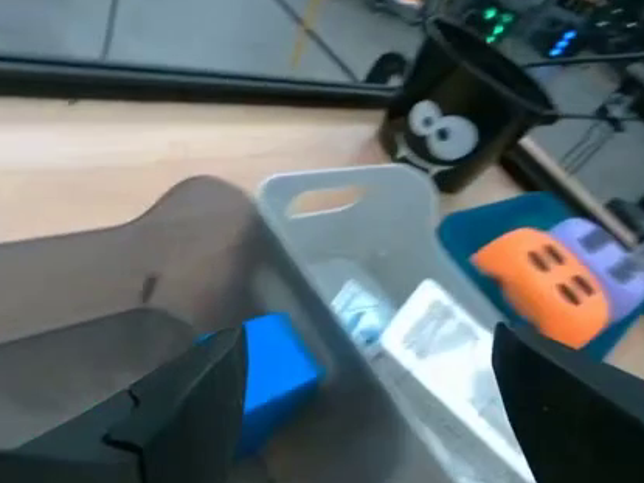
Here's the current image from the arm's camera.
the spot at (x=495, y=27) camera distance: 4344 millimetres.
closer to viewer the spot at (x=131, y=55) vs the spot at (x=619, y=235): The spot at (x=619, y=235).
measured depth of the spot at (x=559, y=221): 406 millimetres.
the spot at (x=151, y=390) to the spot at (x=213, y=444) straight line: 17 millimetres.
distance camera to the spot at (x=48, y=239): 188 millimetres.
depth reading for the spot at (x=151, y=390): 73 millimetres.
camera-to-spot at (x=213, y=444) distance: 82 millimetres.
